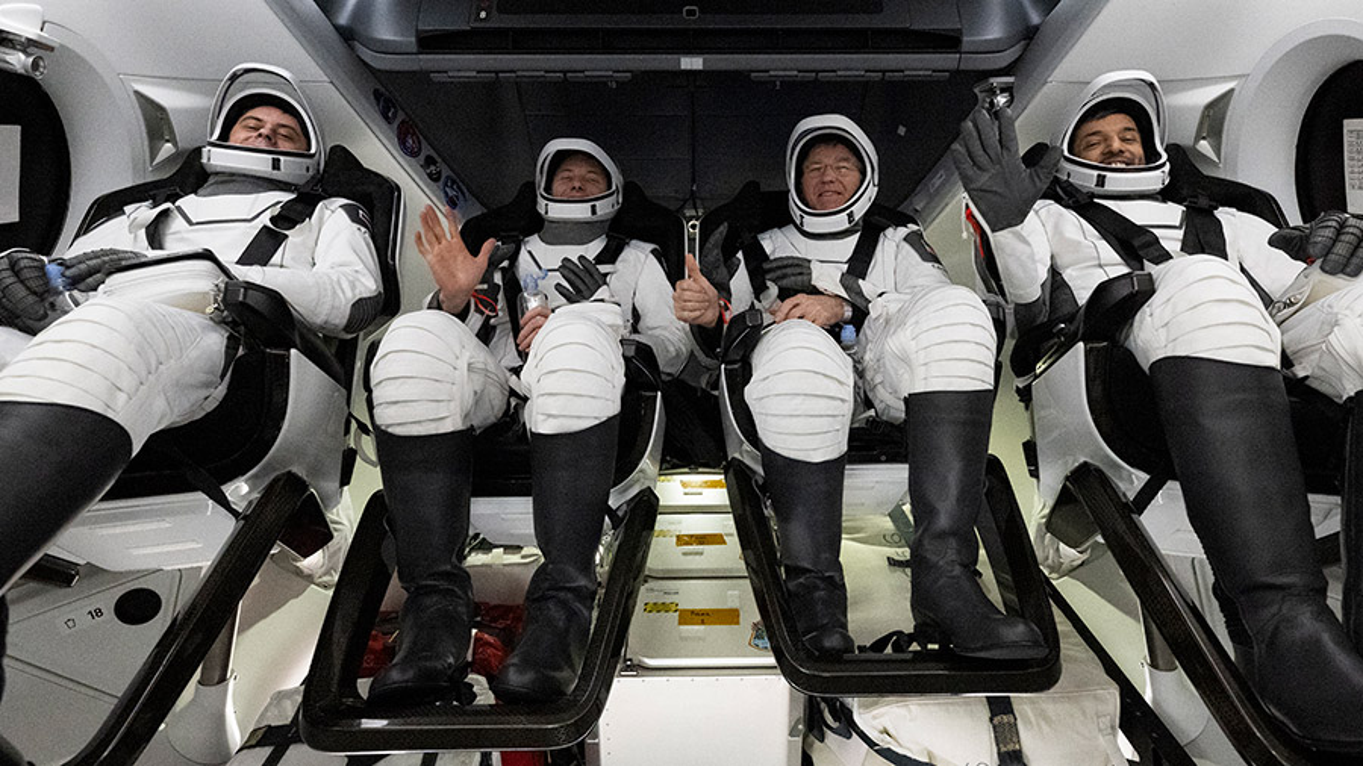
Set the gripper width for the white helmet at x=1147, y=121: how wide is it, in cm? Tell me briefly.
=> The white helmet at x=1147, y=121 measures 30 cm across.
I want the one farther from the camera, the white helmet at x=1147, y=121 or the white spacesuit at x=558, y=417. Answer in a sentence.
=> Checking the white helmet at x=1147, y=121 against the white spacesuit at x=558, y=417, the farther from the camera turns out to be the white helmet.
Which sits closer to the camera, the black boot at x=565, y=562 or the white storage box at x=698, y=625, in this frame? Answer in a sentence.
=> In the depth comparison of the black boot at x=565, y=562 and the white storage box at x=698, y=625, the closer one is the black boot.
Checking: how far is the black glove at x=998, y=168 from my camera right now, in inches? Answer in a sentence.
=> The black glove at x=998, y=168 lies at roughly 70 in from the camera.
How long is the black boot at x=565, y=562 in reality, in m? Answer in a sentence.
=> The true length of the black boot at x=565, y=562, not its pixel size, is 0.47 m.
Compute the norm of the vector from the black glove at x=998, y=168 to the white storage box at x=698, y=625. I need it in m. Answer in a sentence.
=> The white storage box at x=698, y=625 lies at a distance from the black glove at x=998, y=168 of about 1.15 m.
